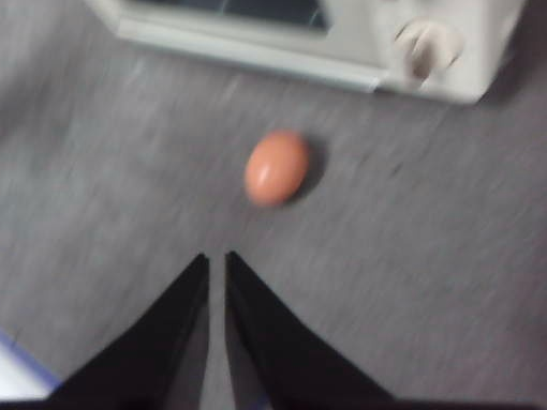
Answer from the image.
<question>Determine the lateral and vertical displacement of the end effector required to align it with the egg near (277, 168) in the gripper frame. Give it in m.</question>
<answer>Right by 0.044m, then down by 0.064m</answer>
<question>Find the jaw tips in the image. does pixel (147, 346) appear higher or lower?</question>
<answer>Lower</answer>
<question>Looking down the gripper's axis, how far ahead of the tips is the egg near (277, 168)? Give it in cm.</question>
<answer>21.3cm</answer>
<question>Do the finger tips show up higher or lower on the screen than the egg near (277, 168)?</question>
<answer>Lower</answer>
